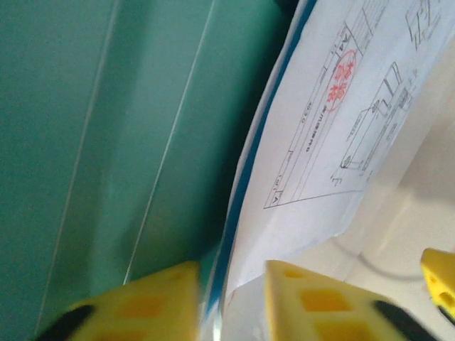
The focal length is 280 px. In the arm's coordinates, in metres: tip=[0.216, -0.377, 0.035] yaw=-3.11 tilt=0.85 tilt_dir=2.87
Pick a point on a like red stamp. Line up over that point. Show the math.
Like red stamp: pixel (340, 79)
Where the gripper would land: (222, 265)
Gap right in the image ≈ 0.079 m
Gap up in the image ≈ 0.042 m
Image right, in the arm's axes = (cos(yaw), sin(yaw)) = (cos(-3.11), sin(-3.11)) = (-1.000, -0.032)
Image up, in the arm's axes = (-sin(yaw), cos(yaw)) = (0.032, -1.000)
Move = gap right · image right + gap up · image up = 0.079 · (-1.000, -0.032) + 0.042 · (0.032, -1.000) = (-0.078, -0.045) m
Target = tip + move = (0.216, -0.377) + (-0.078, -0.045) = (0.138, -0.422) m
Distance to move = √((-0.078)² + (-0.045)²) = 0.090 m
Lined up before moving (within 0.02 m)? 0.090 ≥ 0.02, so no
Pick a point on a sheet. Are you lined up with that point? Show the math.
Sheet: pixel (320, 178)
Where the gripper would land: (222, 265)
Gap right in the image ≈ 0.085 m
Gap up in the image ≈ -0.017 m (measured parallel to the ground, though from here the point appears above the landing spot)
Image right, in the arm's axes = (cos(yaw), sin(yaw)) = (cos(-3.11), sin(-3.11)) = (-1.000, -0.032)
Image up, in the arm's axes = (-sin(yaw), cos(yaw)) = (0.032, -1.000)
Move = gap right · image right + gap up · image up = 0.085 · (-1.000, -0.032) + (-0.017) · (0.032, -1.000) = (-0.086, 0.014) m
Target = tip + move = (0.216, -0.377) + (-0.086, 0.014) = (0.130, -0.363) m
Distance to move = √((-0.086)² + 0.014²) = 0.087 m
Lined up (within 0.02 m)? 0.087 ≥ 0.02, so no
